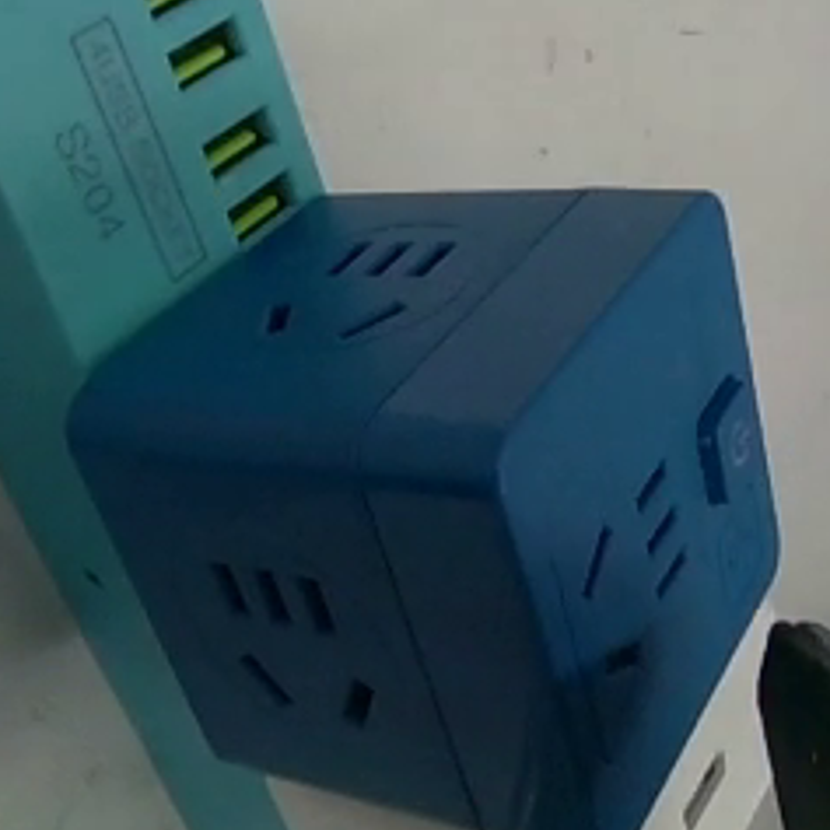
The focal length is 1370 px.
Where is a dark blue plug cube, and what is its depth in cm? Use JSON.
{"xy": [429, 467], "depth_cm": 12.8}
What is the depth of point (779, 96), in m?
0.382
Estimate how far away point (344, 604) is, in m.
0.144
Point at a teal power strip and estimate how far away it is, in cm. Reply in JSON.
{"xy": [40, 71], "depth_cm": 15.6}
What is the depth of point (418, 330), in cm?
14.6
